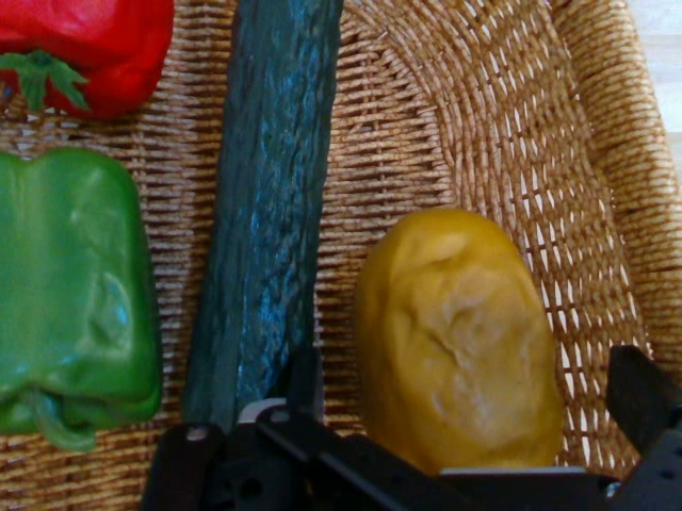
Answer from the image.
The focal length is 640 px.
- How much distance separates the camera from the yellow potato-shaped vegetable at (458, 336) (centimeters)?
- 18 centimeters
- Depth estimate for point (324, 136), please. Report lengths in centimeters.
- 21 centimeters
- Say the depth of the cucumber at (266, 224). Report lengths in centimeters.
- 19 centimeters
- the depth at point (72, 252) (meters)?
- 0.18 meters
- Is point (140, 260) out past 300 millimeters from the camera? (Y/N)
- N
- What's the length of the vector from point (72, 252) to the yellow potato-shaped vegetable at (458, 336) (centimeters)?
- 11 centimeters
